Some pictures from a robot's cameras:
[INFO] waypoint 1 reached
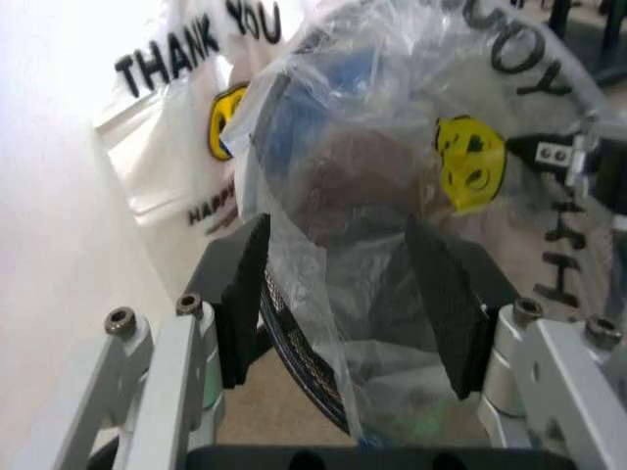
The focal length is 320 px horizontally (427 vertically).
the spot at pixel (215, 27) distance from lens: 377 millimetres
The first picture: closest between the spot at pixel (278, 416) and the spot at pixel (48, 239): the spot at pixel (48, 239)
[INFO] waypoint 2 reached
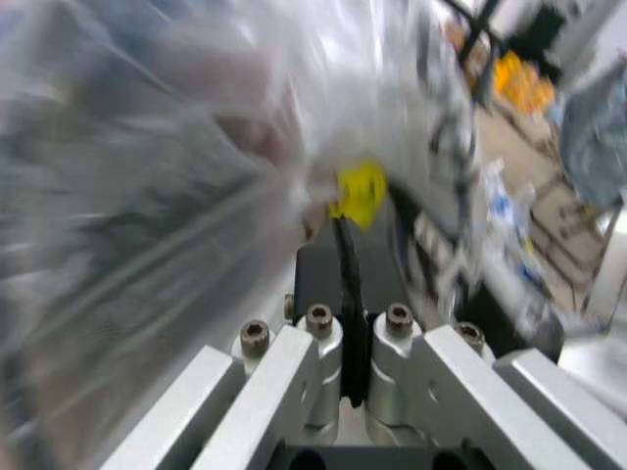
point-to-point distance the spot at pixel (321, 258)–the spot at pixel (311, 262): 4 millimetres
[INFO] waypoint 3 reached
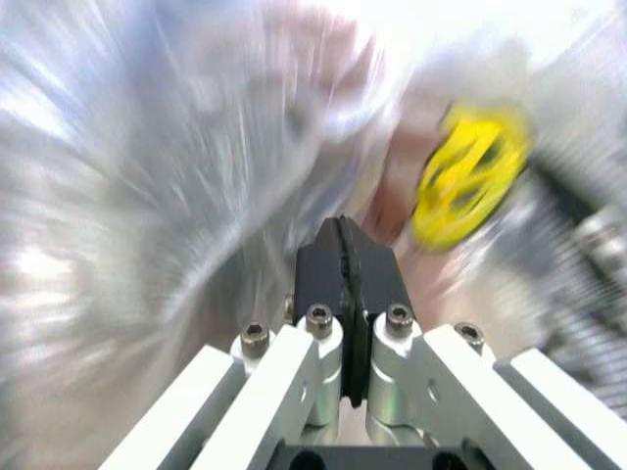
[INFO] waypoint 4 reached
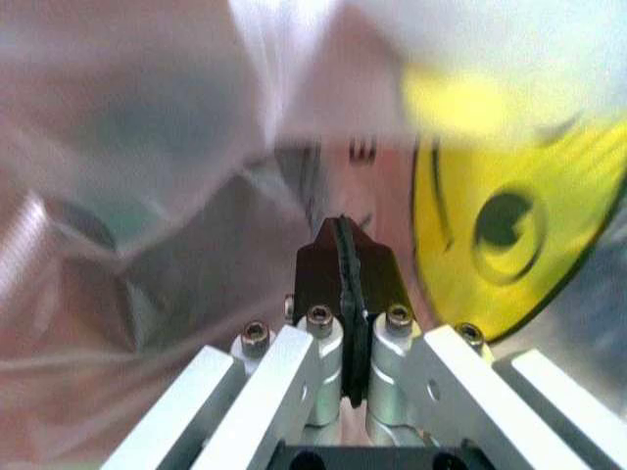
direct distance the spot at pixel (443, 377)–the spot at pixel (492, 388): 10 millimetres
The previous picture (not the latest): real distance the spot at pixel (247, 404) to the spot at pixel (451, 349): 46 millimetres
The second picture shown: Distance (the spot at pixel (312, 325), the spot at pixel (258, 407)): 30 millimetres
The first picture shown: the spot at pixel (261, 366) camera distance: 600 millimetres
